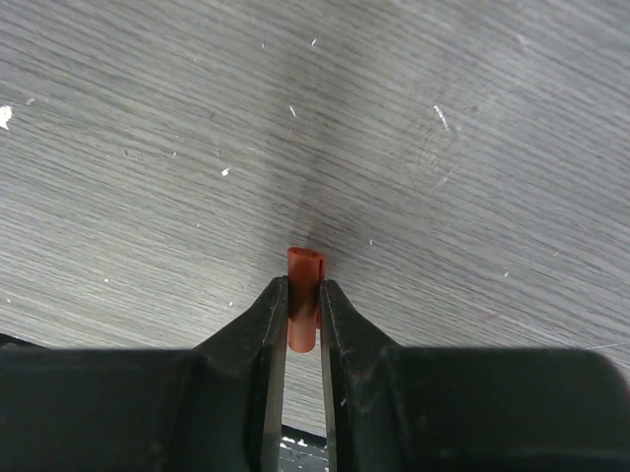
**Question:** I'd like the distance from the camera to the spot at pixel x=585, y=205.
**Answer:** approximately 13.8 cm

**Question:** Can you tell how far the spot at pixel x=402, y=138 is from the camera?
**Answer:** approximately 13.0 cm

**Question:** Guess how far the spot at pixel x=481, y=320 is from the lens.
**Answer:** approximately 16.7 cm

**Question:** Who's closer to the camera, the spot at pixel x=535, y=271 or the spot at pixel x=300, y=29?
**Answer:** the spot at pixel x=300, y=29

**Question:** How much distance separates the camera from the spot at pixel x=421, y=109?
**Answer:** approximately 12.5 cm

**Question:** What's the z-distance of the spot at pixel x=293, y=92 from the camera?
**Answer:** approximately 12.5 cm

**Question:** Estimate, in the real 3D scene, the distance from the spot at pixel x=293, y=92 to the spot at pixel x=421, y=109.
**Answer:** approximately 4.2 cm

